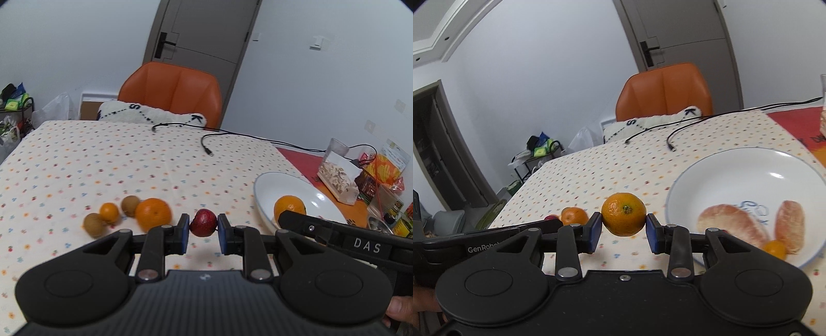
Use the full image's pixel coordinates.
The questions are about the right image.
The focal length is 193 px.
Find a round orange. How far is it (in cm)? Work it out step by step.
Pixel: (623, 217)
Opposite edges: (602, 214), (646, 214)
Apparent size = 646 − 602 = 44 px
Physical size ≈ 3.1 cm
Distance = focal length × physical size / apparent size = 193 × 3.1 / 44 = 13.6 cm
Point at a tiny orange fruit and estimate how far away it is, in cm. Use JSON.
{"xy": [775, 249], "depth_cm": 11.9}
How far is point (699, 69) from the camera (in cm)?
139.7
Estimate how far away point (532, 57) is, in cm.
150.4
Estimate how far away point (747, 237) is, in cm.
15.4
